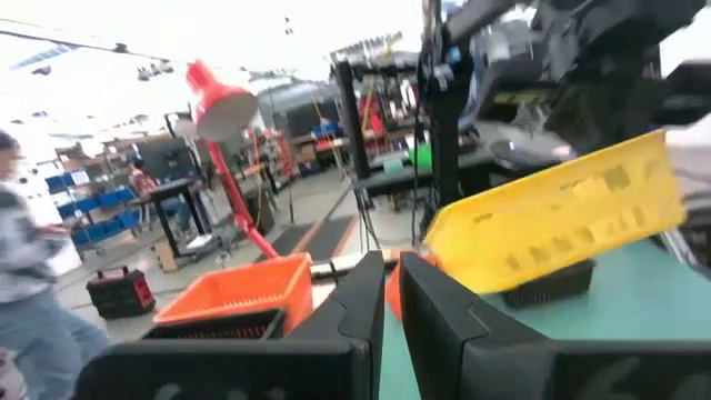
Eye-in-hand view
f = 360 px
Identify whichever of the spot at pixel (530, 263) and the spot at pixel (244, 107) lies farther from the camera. The spot at pixel (244, 107).
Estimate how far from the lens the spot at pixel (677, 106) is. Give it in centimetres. Around 29.5cm.
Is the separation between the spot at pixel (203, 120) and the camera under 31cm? No.
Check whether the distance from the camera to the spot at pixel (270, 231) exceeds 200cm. Yes.
